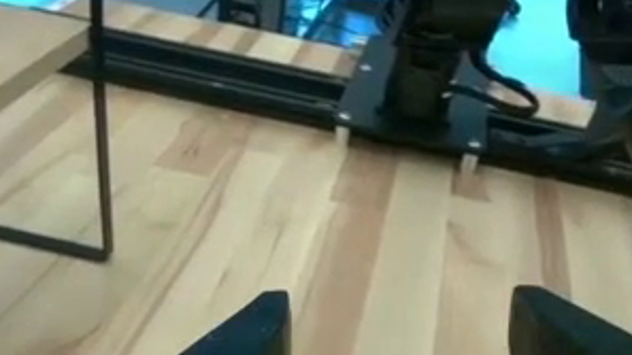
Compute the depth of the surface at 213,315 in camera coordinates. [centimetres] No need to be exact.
39
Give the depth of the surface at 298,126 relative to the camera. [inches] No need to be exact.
23
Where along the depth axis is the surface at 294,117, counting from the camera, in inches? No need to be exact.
23
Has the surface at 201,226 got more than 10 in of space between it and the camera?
Yes.
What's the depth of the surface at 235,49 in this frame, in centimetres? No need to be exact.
70
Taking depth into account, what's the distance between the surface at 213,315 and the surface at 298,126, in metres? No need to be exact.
0.24
